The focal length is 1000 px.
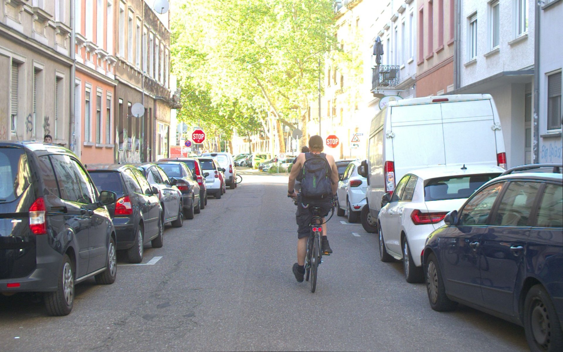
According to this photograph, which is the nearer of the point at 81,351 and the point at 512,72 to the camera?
the point at 81,351

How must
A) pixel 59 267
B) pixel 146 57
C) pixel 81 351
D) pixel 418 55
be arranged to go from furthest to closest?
pixel 146 57 > pixel 418 55 > pixel 59 267 > pixel 81 351

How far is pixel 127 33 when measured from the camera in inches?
1568

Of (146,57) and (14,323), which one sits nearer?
(14,323)

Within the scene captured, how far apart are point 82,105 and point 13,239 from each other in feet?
72.9

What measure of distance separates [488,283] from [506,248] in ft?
1.83

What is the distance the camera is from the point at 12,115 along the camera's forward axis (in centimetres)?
2321

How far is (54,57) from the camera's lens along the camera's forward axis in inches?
1076

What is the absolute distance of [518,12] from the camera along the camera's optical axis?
2401 centimetres

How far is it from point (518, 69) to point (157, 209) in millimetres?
12635

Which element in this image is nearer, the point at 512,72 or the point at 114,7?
the point at 512,72

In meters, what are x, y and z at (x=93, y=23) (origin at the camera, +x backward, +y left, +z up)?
(-33.17, 6.13, 4.87)

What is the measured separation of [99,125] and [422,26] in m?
14.6

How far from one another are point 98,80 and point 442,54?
11.9 m

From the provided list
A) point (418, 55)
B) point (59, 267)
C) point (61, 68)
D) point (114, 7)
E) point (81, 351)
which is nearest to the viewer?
point (81, 351)

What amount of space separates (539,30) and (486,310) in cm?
1452

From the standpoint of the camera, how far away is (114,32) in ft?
122

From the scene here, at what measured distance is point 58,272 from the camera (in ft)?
30.2

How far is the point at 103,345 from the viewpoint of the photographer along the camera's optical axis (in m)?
8.19

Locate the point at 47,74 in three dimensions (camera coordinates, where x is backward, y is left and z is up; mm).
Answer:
(-27052, 6249, 2623)

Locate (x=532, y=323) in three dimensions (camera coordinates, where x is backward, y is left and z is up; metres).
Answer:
(-7.91, -1.99, -1.18)

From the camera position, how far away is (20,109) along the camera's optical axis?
2376 cm

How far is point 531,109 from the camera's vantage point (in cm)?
2376
